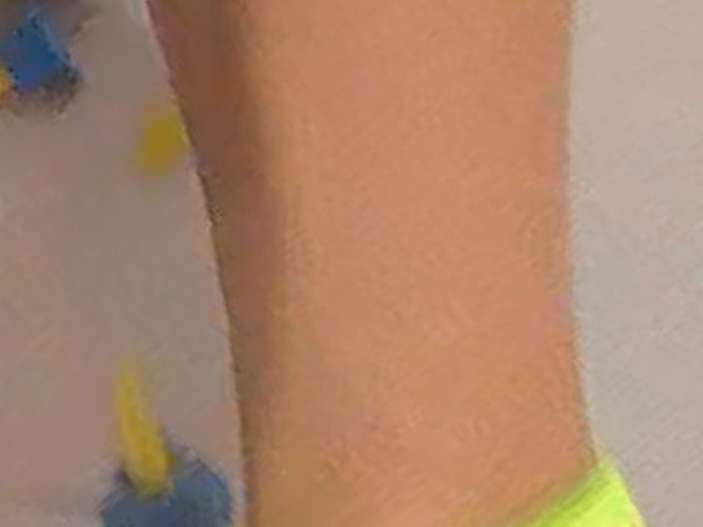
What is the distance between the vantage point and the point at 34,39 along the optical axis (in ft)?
1.52

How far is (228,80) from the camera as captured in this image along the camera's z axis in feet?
0.61

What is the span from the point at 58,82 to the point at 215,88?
0.931 feet

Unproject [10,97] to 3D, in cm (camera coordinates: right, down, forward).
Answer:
(-11.9, -5.8, 46.2)

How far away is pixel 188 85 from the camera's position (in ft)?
0.64

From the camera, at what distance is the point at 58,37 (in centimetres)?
45.9

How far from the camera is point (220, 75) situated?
18.8 centimetres

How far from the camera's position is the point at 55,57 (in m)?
0.46

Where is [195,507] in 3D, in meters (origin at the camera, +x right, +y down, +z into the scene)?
(-0.040, 0.062, 0.337)

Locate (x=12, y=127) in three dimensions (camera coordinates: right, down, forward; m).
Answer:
(-0.118, -0.048, 0.459)

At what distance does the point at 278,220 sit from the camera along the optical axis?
0.18 meters

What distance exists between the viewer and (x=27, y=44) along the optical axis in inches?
18.22

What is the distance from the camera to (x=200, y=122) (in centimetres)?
19.6
